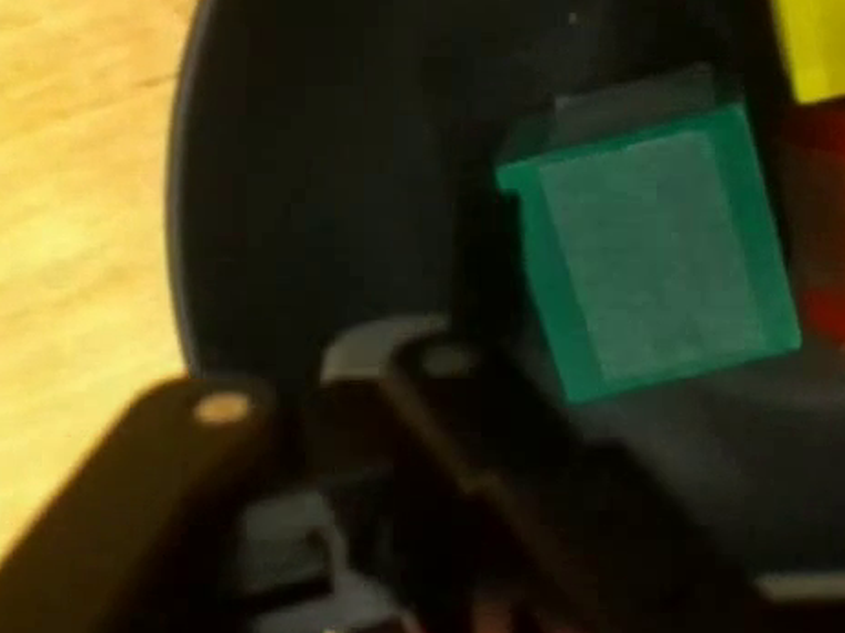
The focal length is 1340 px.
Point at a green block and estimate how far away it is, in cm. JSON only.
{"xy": [630, 171], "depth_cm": 19.1}
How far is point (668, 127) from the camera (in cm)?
19.0
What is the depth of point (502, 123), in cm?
21.6
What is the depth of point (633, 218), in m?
0.19
